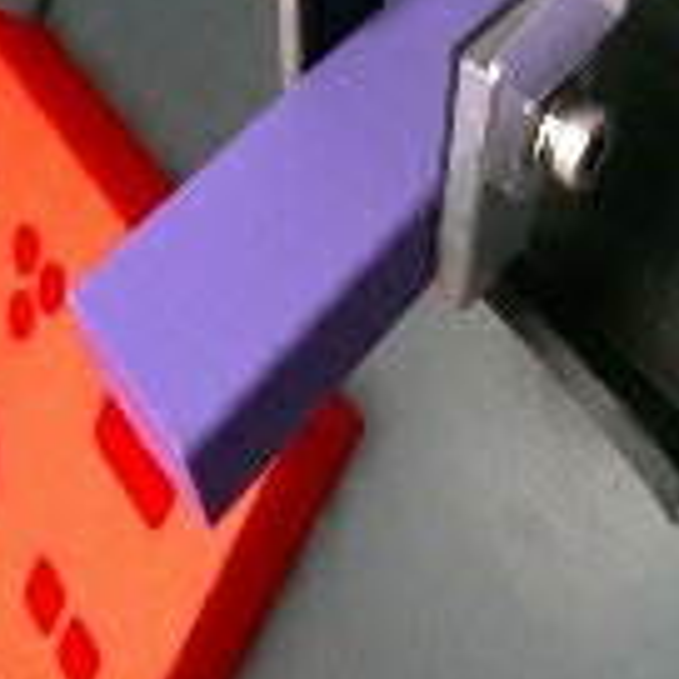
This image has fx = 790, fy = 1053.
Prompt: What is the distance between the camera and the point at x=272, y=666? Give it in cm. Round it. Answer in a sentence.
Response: The range from the camera to the point at x=272, y=666 is 31 cm.

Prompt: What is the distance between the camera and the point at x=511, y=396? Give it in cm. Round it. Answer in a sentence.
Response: The range from the camera to the point at x=511, y=396 is 26 cm.

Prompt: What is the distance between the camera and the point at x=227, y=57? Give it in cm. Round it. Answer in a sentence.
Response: The range from the camera to the point at x=227, y=57 is 32 cm.

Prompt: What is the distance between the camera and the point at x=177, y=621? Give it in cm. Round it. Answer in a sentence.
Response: The range from the camera to the point at x=177, y=621 is 27 cm.

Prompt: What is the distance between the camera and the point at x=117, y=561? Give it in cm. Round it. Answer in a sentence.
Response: The range from the camera to the point at x=117, y=561 is 28 cm.

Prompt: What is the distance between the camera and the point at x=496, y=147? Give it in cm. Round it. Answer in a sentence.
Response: The range from the camera to the point at x=496, y=147 is 13 cm.

